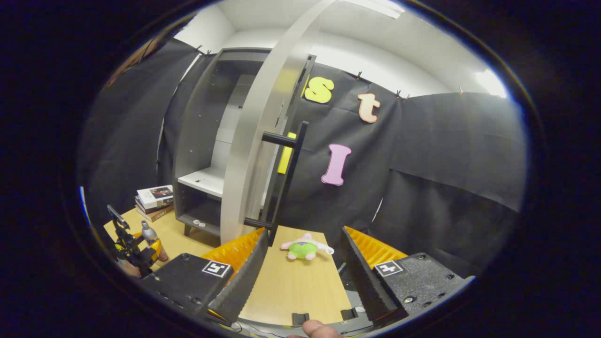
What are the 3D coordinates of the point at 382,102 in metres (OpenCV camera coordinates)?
(0.566, -0.556, 0.848)

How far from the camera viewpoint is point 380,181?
90.3 cm

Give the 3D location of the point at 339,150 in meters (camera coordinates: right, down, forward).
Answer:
(0.232, -0.149, 0.900)

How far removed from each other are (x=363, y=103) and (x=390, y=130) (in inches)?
11.14

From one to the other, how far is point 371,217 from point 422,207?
39.8 centimetres

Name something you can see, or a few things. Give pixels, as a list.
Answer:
- table [295,291]
- bottle [149,234]

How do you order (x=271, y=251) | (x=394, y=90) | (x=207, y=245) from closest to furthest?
(x=207, y=245) < (x=271, y=251) < (x=394, y=90)

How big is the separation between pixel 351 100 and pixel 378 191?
71.3 centimetres

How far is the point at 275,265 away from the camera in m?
0.552

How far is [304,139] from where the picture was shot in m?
0.903

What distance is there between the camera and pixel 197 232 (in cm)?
57.5

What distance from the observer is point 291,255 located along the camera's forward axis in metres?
0.603

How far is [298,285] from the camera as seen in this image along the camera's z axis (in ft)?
1.478

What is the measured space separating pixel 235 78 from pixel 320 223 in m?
1.128

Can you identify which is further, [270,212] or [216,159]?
[270,212]

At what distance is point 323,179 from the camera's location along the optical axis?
924 millimetres

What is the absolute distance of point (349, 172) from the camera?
35.90 inches

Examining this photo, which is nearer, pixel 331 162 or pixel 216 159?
pixel 216 159
